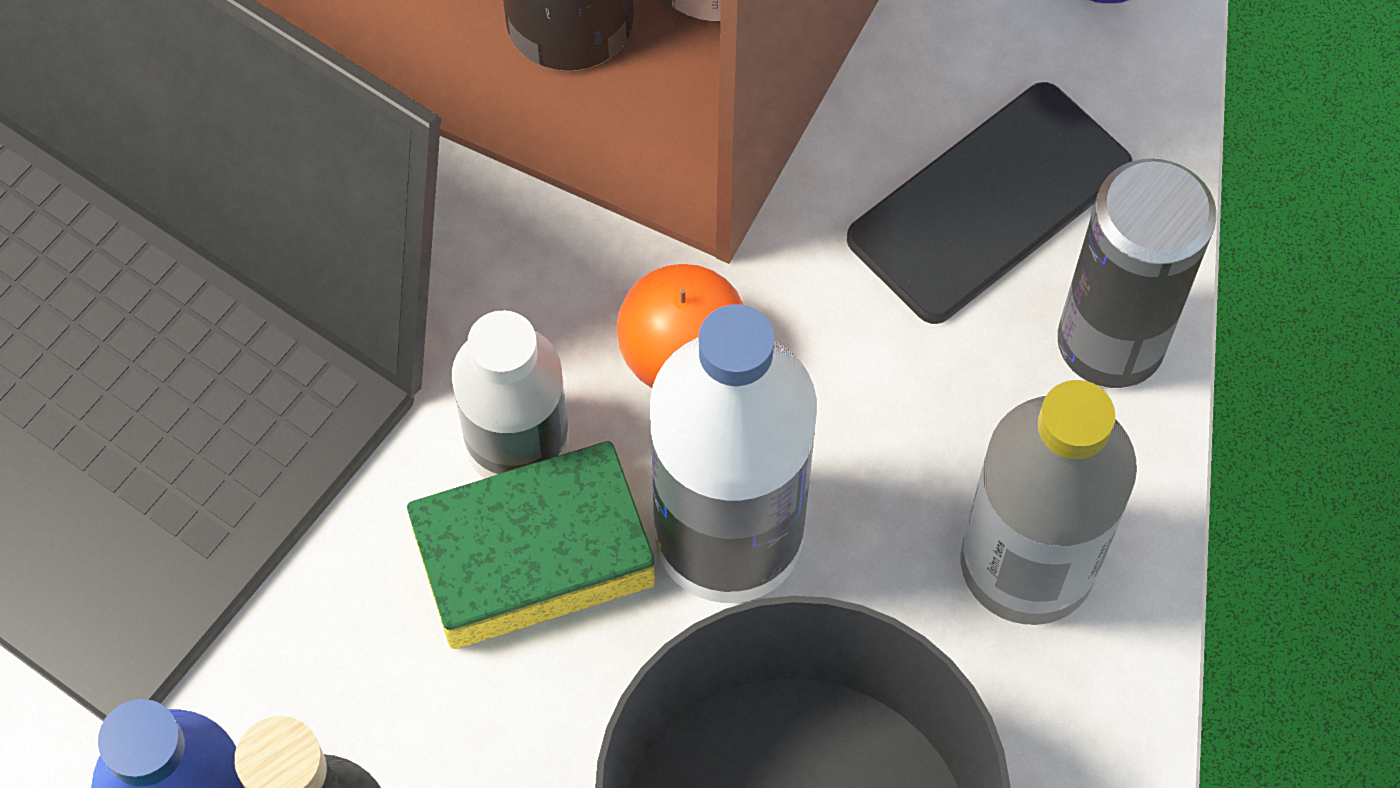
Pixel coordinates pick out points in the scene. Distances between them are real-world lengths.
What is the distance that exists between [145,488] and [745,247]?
314 mm

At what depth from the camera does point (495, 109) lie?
4.051 ft

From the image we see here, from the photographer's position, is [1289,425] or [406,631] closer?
[406,631]

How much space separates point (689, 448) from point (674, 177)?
25.7 cm

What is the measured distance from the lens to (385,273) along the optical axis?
110.1 centimetres

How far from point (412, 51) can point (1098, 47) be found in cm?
35.5

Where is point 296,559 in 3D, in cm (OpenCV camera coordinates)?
(-18.9, 7.7, 113.6)

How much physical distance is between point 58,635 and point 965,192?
0.487 metres

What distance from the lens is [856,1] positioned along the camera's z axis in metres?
1.223

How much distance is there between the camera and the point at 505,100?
1.237 metres

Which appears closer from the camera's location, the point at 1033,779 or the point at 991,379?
the point at 1033,779

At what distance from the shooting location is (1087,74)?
1254 millimetres

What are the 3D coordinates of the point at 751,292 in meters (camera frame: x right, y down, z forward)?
(0.025, -0.050, 1.198)

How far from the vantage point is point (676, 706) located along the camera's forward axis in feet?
3.554

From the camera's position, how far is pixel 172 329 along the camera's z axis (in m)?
1.173

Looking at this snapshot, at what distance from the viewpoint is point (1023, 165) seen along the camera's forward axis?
122.1 centimetres

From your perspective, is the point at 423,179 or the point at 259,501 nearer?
the point at 423,179
